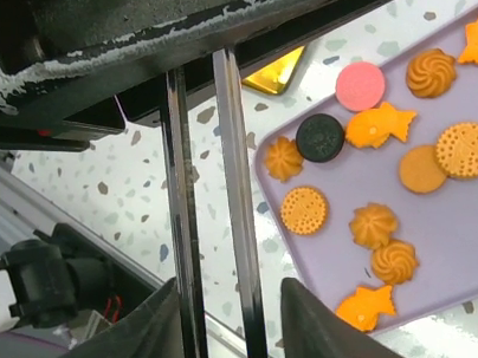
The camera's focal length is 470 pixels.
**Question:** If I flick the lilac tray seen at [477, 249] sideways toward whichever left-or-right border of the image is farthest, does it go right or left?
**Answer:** left

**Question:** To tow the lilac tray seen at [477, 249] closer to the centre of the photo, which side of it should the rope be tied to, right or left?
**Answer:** left

